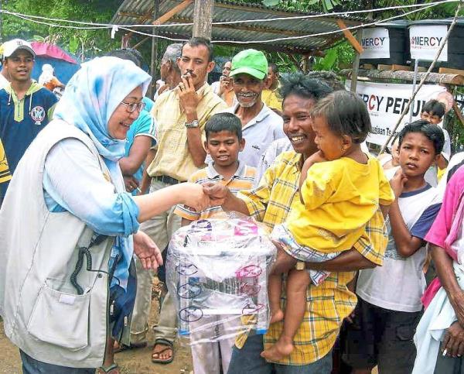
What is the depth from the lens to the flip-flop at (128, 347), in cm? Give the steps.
Edges: (113, 349), (146, 343)
Real size across the view ≈ 25.9 cm
Size in pixels = √((146 - 113)² + (349 - 343)²) = 34 px
Focal length ≈ 540 px
Distance from the camera = focal length × real size / size in pixels = 540 × 25.9 / 34 = 411.4 cm
